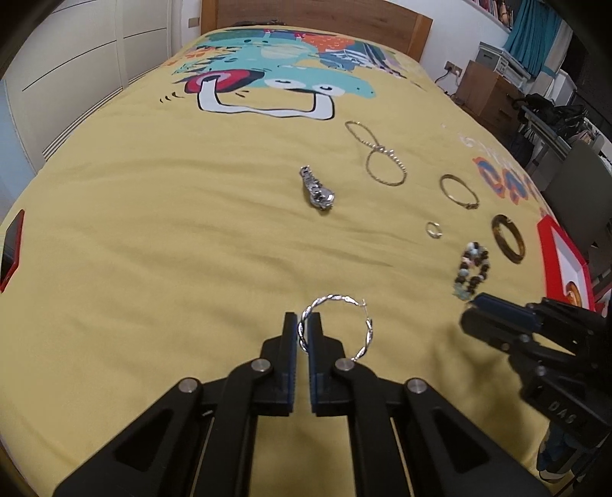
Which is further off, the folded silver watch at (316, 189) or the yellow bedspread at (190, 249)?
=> It would be the folded silver watch.
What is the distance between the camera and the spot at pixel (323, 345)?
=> 0.090 metres or so.
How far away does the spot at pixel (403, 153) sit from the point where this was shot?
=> It's 0.293 metres away.
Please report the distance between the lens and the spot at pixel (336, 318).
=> Maybe 0.166 metres.
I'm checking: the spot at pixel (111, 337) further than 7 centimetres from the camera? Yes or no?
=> yes
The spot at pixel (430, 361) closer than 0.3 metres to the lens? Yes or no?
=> yes
